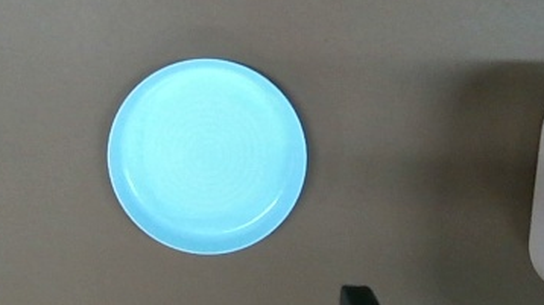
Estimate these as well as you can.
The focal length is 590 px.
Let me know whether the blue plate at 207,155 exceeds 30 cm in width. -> No.
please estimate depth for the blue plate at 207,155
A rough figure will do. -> Approximately 56 cm.
